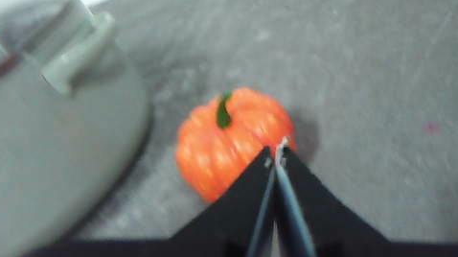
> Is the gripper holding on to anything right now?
It doesn't appear to be holding anything.
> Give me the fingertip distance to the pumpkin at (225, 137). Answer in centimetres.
Close to 15.2 centimeters.
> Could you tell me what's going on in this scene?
A small orange pumpkin with a green stem sits on a grey surface, with the dark tips of a gripper in front of it. To the left is part of a rounded grey pot with a pale handle. The picture is rather blurry, and there is a small pinkish-red spot off to the right.
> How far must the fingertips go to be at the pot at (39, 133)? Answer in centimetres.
The pot at (39, 133) is 23.0 centimeters away.
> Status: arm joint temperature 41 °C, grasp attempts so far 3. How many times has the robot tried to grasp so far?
It has made 3 grasp attempts so far.
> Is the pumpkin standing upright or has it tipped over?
It is sitting upright with its stem on top.
